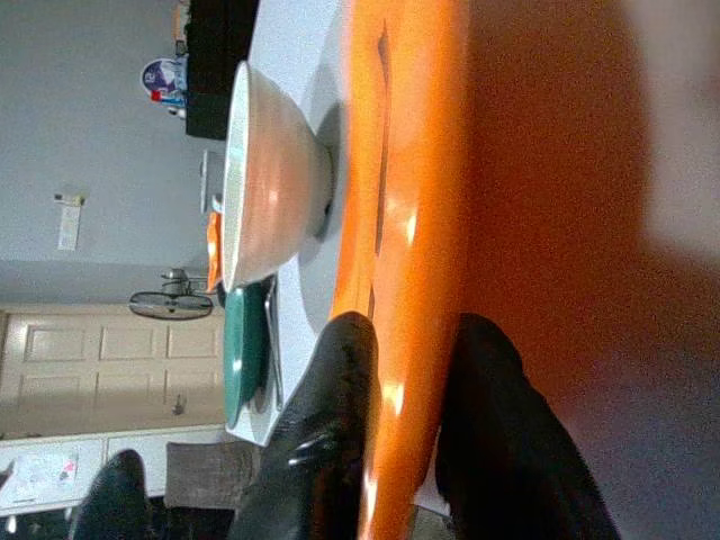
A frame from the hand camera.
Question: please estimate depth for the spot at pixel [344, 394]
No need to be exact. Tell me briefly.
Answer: It's about 0.07 m away.

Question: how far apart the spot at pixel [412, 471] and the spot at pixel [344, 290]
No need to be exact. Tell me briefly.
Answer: Roughly 0.16 m.

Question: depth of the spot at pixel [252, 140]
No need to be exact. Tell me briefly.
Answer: Maybe 0.25 m.

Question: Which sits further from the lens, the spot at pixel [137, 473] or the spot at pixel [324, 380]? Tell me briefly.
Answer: The spot at pixel [137, 473], it's more distant.

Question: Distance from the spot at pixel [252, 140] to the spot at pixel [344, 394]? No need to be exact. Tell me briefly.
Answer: 0.21 m

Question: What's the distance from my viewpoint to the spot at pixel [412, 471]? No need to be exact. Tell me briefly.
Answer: 0.06 m or so.

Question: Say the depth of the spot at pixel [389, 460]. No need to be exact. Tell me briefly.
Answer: It's about 0.06 m away.

